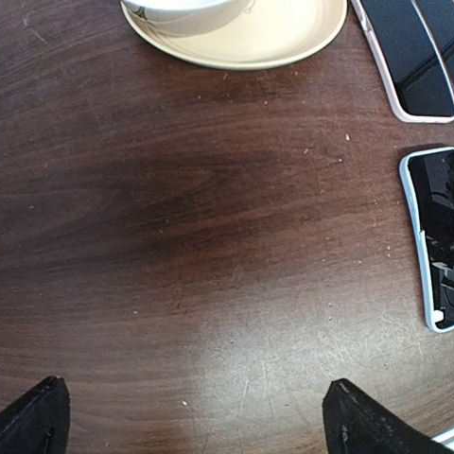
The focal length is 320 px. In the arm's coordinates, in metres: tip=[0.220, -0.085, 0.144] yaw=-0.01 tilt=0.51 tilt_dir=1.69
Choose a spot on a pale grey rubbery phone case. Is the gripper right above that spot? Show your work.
Pale grey rubbery phone case: at (407, 180)
Going straight down, the gripper lands at: (210, 325)
Error right in the picture ≈ 0.157 m
Error up in the picture ≈ 0.109 m
Picture right, in the arm's axes = (cos(yaw), sin(yaw)) = (cos(-0.01), sin(-0.01)) = (1.000, -0.010)
Picture up, in the arm's axes = (-sin(yaw), cos(yaw)) = (0.010, 1.000)
Move = error right * picture right + error up * picture up = 0.157 * (1.000, -0.010) + 0.109 * (0.010, 1.000) = (0.158, 0.107) m
Target = tip + move = (0.220, -0.085) + (0.158, 0.107) = (0.378, 0.022) m
Distance to move = sqrt(0.158^2 + 0.107^2) = 0.191 m
Lined up (within 0.02 m)? 0.191 >= 0.02, so no
